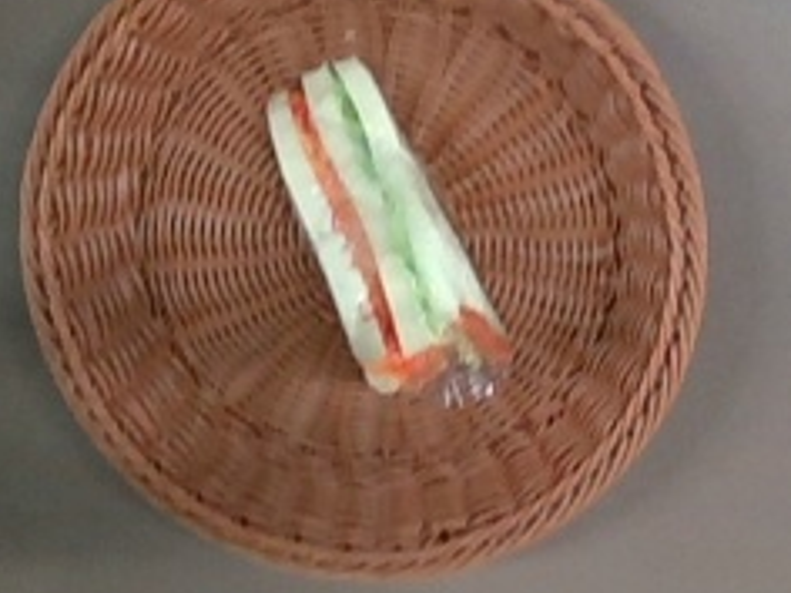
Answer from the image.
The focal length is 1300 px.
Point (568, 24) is 5.7 cm above the table.
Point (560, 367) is 1.8 cm above the table.
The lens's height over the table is 59.6 cm.
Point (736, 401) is 0.0 cm above the table.
